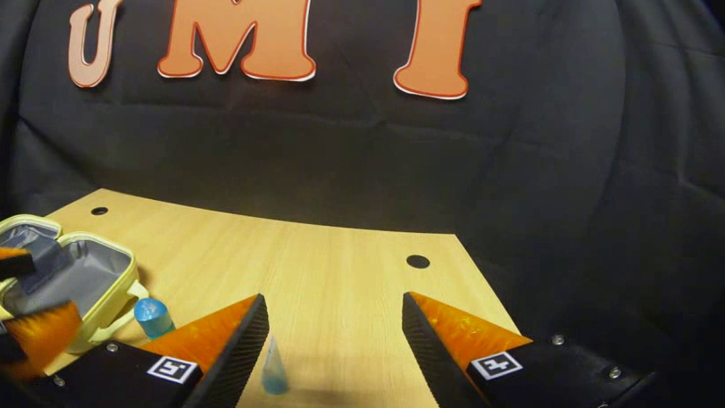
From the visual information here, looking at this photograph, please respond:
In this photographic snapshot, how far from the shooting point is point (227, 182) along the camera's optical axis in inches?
25.04

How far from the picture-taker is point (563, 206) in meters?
0.633

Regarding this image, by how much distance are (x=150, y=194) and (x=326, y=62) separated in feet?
2.019

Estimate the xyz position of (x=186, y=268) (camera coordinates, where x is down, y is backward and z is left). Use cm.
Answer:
(15.0, -46.4, 32.8)

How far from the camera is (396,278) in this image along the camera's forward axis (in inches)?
21.35

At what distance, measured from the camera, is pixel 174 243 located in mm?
527

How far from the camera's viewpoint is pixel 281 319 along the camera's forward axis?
406 millimetres

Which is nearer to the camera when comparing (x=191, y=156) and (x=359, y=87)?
(x=359, y=87)

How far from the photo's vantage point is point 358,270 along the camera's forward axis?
55.7 cm

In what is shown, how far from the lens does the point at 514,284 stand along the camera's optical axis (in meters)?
0.766

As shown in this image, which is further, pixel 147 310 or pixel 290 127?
pixel 290 127

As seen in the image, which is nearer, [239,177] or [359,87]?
[359,87]

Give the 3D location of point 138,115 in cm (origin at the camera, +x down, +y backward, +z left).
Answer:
(-23.2, -51.7, 54.2)

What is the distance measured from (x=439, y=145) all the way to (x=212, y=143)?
512 mm

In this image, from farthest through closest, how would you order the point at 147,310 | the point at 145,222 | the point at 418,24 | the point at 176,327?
the point at 145,222 → the point at 418,24 → the point at 176,327 → the point at 147,310

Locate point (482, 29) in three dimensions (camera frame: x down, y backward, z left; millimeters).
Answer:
(-401, -467, -271)

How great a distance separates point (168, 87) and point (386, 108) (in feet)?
1.611

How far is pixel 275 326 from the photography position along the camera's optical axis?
39.0 cm

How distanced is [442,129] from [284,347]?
1.797ft

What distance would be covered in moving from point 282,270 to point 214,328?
0.433 meters

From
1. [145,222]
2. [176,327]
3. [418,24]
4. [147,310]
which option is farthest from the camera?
[145,222]

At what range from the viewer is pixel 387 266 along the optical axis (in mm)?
578

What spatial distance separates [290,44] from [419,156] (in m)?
0.379
